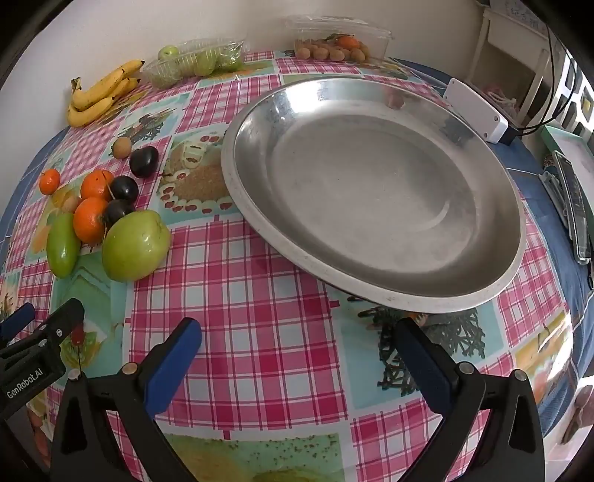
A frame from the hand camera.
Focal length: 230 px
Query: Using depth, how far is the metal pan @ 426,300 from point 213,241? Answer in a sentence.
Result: It comes to 118 millimetres.
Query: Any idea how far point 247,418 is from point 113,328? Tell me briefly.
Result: ~100 millimetres
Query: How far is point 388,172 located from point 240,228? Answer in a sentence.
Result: It comes to 117 millimetres.
